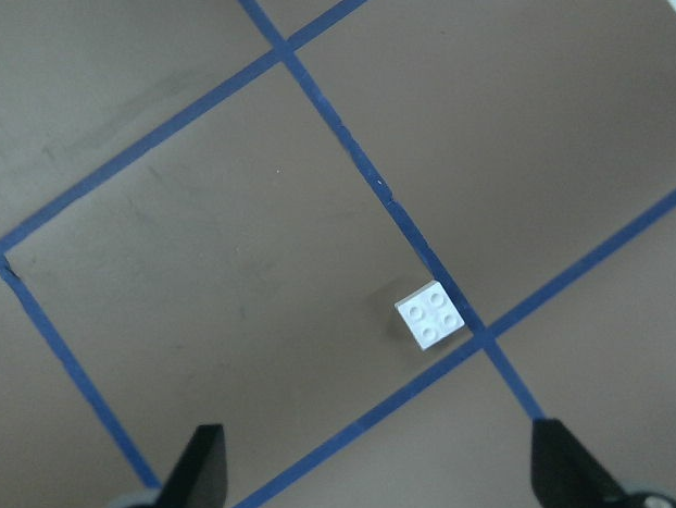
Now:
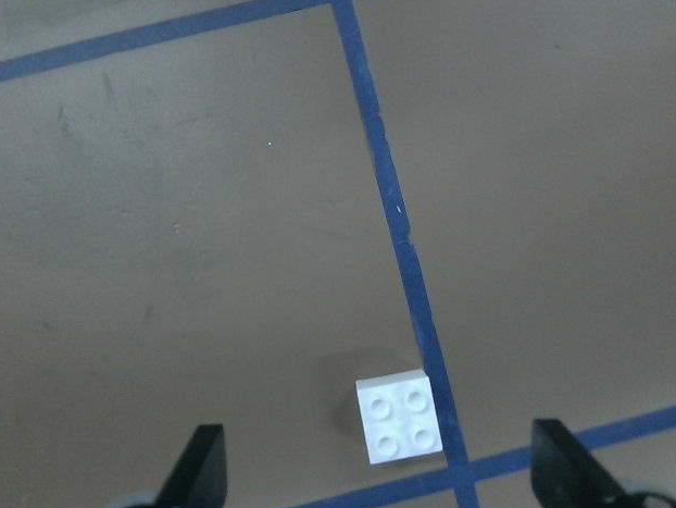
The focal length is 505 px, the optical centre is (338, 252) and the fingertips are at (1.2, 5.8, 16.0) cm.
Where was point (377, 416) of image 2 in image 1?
[416, 318]
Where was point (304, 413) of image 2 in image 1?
[368, 337]
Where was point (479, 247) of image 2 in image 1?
[442, 186]
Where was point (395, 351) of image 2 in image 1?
[411, 275]
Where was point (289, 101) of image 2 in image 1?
[280, 138]
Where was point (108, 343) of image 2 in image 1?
[223, 342]
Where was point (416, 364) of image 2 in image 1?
[429, 278]
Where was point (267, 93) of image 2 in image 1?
[263, 138]
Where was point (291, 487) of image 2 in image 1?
[378, 387]
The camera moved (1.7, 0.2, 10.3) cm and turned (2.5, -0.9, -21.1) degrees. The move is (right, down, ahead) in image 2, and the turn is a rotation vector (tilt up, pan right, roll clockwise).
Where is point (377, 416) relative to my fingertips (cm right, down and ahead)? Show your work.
Same point in image 1: (416, 318)
Lens distortion: small
Corrected for the turn = (416, 318) rotated by (-2.5, 0.9, 21.1) degrees = (391, 366)
Disparity in y = 366 − 416 = -50 px
Pixels from centre = 366 − 252 = 114 px
Depth = (focal length × move down − pixels from centre × move ahead) ÷ disparity = (505 × 0.2 − 114 × 10.3) ÷ (-50) = (101 − 1174.2) ÷ (-50) = -1073.2 ÷ (-50) = 21.5 cm
Right of the camera = (x − centre x) × depth ÷ focal length = (377 − 338) × 21.5 ÷ 505 = 1.7 cm
Down from the camera = (y − centre y) × depth ÷ focal length = (416 − 252) × 21.5 ÷ 505 = 7.0 cm
From the fingertips = (right, down, depth) − fingertips = (1.7, 7.0, 21.5) − (1.2, 5.8, 16.0) = (0.5, 1.2, 5.5) cm
Between the fingers? no
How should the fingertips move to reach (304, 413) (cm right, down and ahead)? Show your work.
Same point in image 1: (368, 337)
Lens distortion: small
Corrected for the turn = (368, 337) rotated by (-2.5, 0.9, 21.1) degrees = (339, 366)
Disparity in y = 366 − 413 = -47 px
Pixels from centre = 366 − 252 = 114 px
Depth = (focal length × move down − pixels from centre × move ahead) ÷ disparity = (505 × 0.2 − 114 × 10.3) ÷ (-47) = (101 − 1174.2) ÷ (-47) = -1073.2 ÷ (-47) = 22.8 cm
Right of the camera = (x − centre x) × depth ÷ focal length = (304 − 338) × 22.8 ÷ 505 = -1.5 cm
Down from the camera = (y − centre y) × depth ÷ focal length = (413 − 252) × 22.8 ÷ 505 = 7.3 cm
From the fingertips = (right, down, depth) − fingertips = (-1.5, 7.3, 22.8) − (1.2, 5.8, 16.0) = (-2.7, 1.5, 6.8) cm
Between the fingers? no
